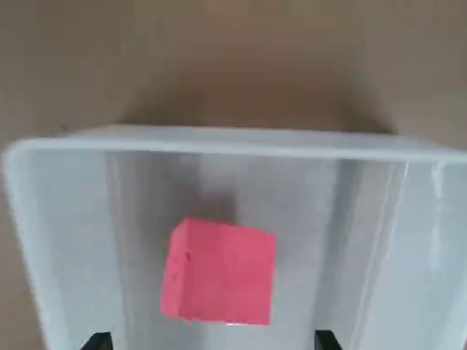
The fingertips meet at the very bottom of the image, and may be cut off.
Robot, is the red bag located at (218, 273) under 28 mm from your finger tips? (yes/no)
no
